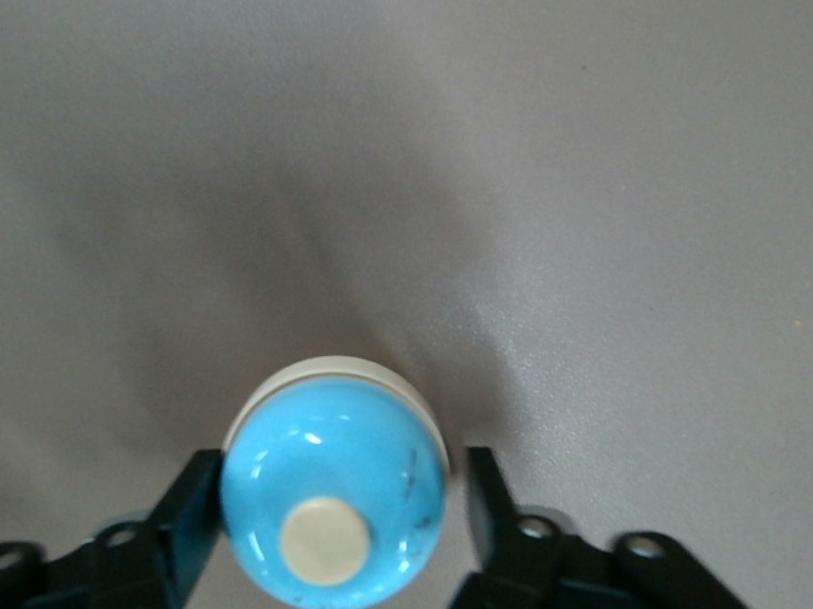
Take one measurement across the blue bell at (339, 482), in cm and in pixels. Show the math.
True size ≈ 5.6 cm
Endpoints: (220, 482), (446, 482)
Apparent size = 446 - 220 = 226 px
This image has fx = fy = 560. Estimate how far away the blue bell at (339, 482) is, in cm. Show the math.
Distance = focal length · true size / apparent size = 560 · 5.6 / 226 = 13.9 cm
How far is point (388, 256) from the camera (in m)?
0.161
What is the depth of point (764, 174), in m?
0.160
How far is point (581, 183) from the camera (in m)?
0.160
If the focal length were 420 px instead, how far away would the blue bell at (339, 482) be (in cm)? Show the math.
Distance = focal length · true size / apparent size = 420 · 5.6 / 226 = 10.4 cm
